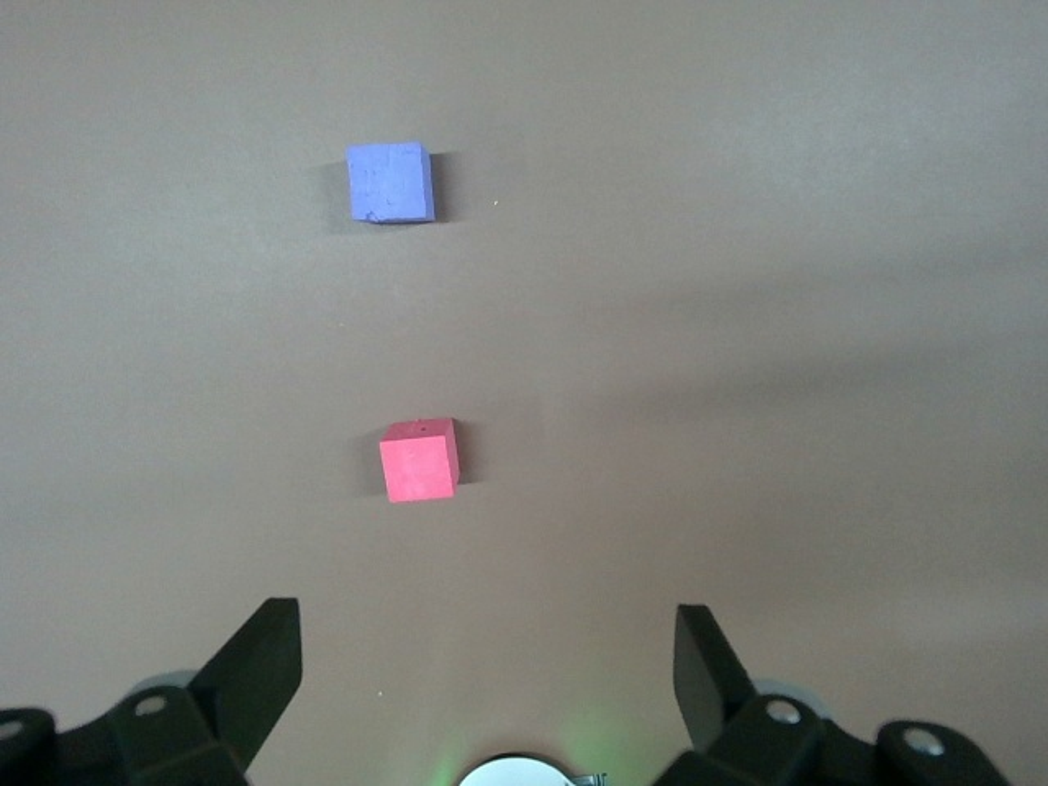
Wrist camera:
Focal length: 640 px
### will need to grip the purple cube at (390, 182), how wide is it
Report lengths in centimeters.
That'd be about 6.8cm.

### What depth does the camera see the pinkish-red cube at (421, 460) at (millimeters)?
Around 571mm.

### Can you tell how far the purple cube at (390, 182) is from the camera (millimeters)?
About 515mm from the camera.

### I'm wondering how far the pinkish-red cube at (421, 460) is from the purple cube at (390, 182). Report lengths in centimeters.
About 23.9cm, straight-line.

